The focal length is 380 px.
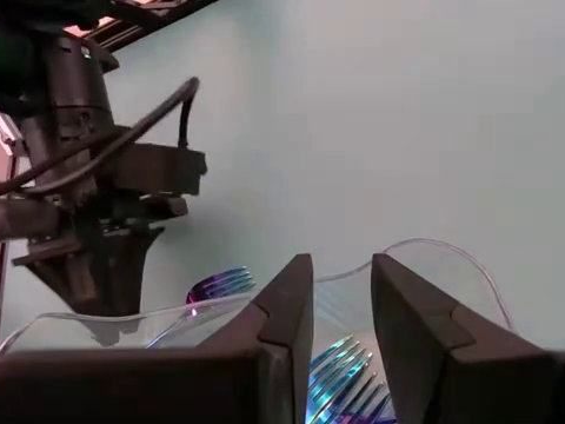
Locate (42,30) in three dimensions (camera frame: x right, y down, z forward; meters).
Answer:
(-0.144, -0.109, 0.236)

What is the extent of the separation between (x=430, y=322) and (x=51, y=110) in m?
0.253

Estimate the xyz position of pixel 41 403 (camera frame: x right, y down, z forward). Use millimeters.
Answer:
(-22, 18, 37)

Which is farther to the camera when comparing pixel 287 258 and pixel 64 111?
pixel 287 258

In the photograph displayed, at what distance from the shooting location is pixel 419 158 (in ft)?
1.024

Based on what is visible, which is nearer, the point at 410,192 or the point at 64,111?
the point at 64,111

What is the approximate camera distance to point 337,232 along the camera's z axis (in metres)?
0.301

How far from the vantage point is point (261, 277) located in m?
0.303

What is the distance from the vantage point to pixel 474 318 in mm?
66

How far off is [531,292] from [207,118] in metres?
0.344

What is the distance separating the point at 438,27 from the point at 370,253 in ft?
0.865

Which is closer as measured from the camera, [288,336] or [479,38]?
[288,336]

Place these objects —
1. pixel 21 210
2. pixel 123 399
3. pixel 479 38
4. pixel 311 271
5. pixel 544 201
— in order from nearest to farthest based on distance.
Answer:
pixel 123 399 → pixel 311 271 → pixel 21 210 → pixel 544 201 → pixel 479 38

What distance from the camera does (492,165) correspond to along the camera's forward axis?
288 mm

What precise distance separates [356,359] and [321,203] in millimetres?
129

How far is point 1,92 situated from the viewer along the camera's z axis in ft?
0.745

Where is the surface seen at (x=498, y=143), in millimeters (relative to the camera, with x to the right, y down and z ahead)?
(174, -55, 295)

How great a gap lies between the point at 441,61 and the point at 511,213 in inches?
6.93

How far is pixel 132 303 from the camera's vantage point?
0.268 m

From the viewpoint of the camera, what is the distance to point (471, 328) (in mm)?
62

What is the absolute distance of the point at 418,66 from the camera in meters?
0.367

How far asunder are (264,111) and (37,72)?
0.212 meters

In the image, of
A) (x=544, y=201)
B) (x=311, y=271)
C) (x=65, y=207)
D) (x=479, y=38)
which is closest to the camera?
(x=311, y=271)
